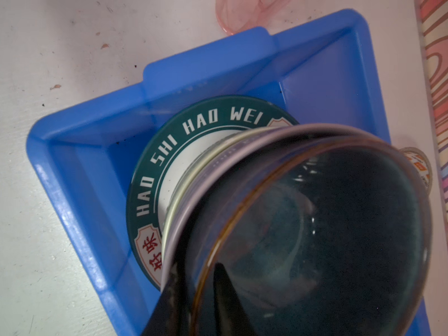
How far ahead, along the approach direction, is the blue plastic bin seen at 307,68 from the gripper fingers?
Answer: About 141mm.
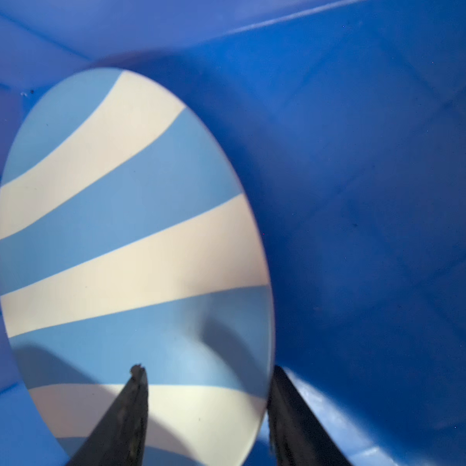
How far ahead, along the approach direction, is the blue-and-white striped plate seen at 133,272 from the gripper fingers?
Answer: About 44mm.
